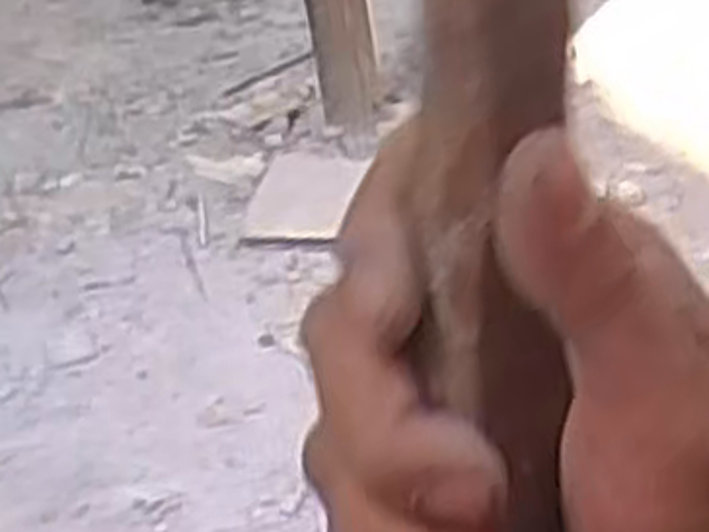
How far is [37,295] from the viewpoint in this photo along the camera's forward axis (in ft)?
4.66

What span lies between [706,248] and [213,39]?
0.75 m

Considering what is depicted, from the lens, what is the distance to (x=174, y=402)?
1.26 meters

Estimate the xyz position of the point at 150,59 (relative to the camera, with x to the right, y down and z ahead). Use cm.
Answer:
(-24.5, -25.1, 178.7)

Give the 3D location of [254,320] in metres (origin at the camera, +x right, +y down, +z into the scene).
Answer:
(-0.090, 0.050, 1.343)

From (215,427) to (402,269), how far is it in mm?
984

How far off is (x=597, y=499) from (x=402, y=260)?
0.188 ft

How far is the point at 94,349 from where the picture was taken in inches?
52.68

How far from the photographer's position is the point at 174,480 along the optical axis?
1186 mm

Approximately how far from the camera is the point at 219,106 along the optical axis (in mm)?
1659

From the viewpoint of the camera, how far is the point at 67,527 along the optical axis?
1.18 meters

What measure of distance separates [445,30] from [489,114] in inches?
0.70

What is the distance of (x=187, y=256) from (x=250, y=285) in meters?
0.08

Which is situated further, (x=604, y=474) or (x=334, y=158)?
(x=334, y=158)

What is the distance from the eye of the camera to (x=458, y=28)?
0.24 m

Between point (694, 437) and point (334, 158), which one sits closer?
point (694, 437)

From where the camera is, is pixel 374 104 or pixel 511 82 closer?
pixel 511 82

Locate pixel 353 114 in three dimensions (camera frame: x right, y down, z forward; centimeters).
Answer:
(0.0, -16.2, 153.6)

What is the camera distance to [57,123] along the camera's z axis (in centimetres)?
168.8

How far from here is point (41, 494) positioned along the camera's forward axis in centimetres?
120.6

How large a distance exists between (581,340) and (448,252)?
0.094ft
